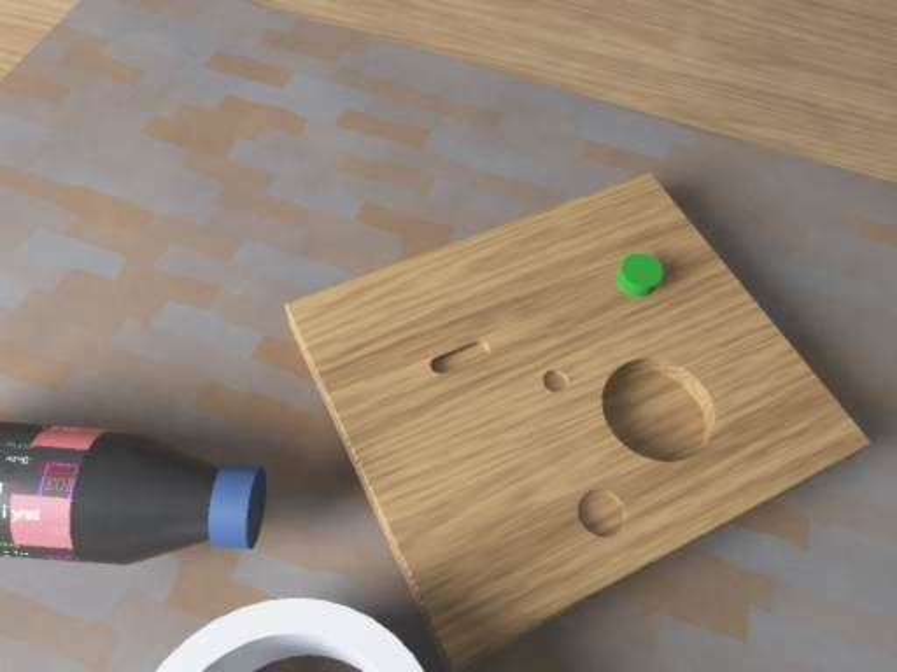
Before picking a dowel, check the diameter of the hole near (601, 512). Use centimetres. 1.9
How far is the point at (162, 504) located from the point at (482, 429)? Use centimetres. 12.2
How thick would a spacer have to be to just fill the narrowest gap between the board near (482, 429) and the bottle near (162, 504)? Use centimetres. 3.3
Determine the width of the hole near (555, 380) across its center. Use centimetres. 1.1
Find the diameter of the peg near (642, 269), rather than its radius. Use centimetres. 1.9
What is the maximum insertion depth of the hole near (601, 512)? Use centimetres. 0.4
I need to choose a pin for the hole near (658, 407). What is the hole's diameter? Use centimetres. 4.7
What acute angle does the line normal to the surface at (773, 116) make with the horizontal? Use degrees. 90
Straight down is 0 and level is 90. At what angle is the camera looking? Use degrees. 31
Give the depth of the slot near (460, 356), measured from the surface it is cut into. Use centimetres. 0.5
